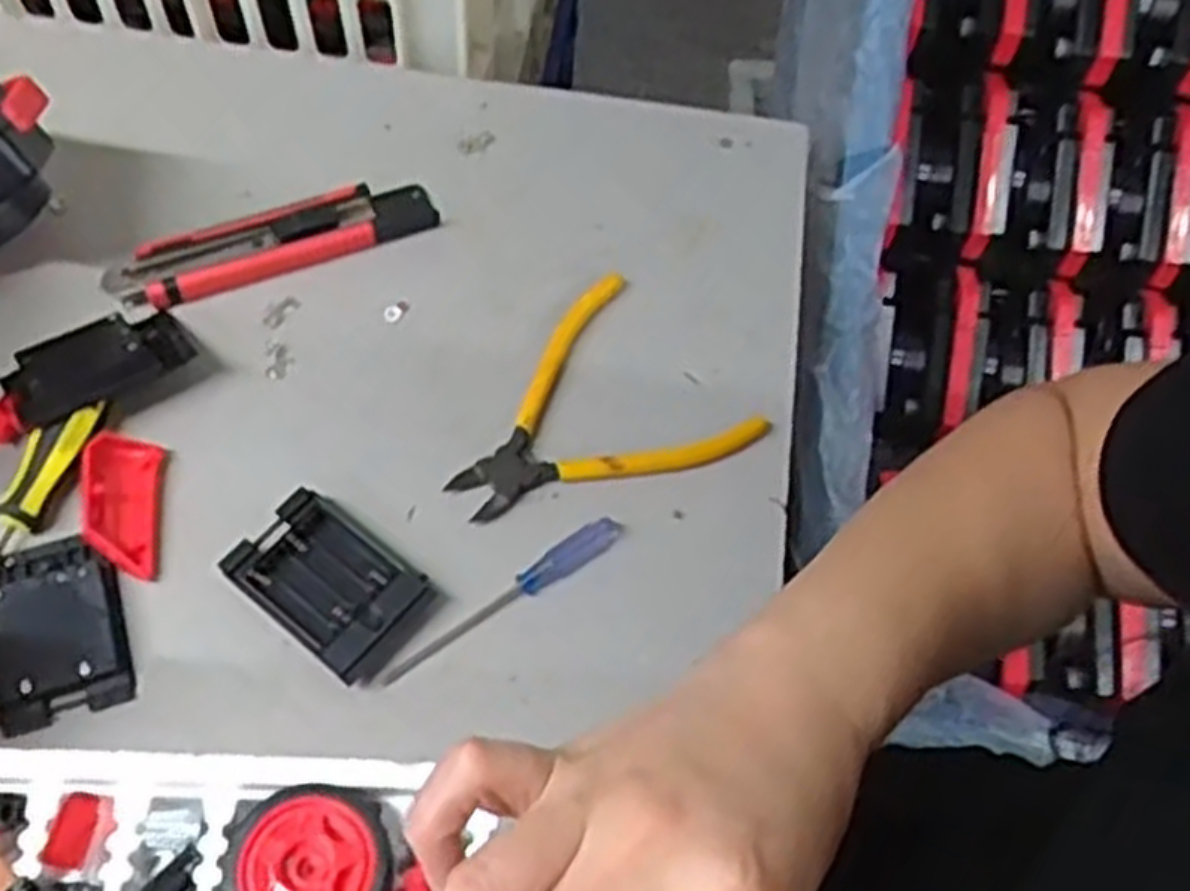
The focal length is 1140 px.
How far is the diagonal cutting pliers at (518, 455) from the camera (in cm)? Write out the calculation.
Edge pixels: (443, 489), (770, 423)
Real size parallel to the image plane ≈ 16.1 cm
Apparent size = √((770 - 443)² + (489 - 423)²) = 334 px
Distance = focal length · real size / apparent size = 1140 · 16.1 / 334 = 55.0 cm
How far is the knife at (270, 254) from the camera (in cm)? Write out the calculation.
Edge pixels: (105, 291), (429, 198)
Real size parallel to the image plane ≈ 17.4 cm
Apparent size = √((429 - 105)² + (291 - 198)²) = 337 px
Distance = focal length · real size / apparent size = 1140 · 17.4 / 337 = 58.9 cm
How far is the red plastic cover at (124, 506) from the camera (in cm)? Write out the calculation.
Edge pixels: (133, 438), (122, 572)
Real size parallel to the image plane ≈ 6.0 cm
Apparent size = √((133 - 122)² + (572 - 438)²) = 134 px
Distance = focal length · real size / apparent size = 1140 · 6.0 / 134 = 51.0 cm
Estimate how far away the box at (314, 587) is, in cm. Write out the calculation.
Edge pixels: (239, 541), (383, 668)
Real size parallel to the image plane ≈ 8.4 cm
Apparent size = √((383 - 239)² + (668 - 541)²) = 192 px
Distance = focal length · real size / apparent size = 1140 · 8.4 / 192 = 49.9 cm
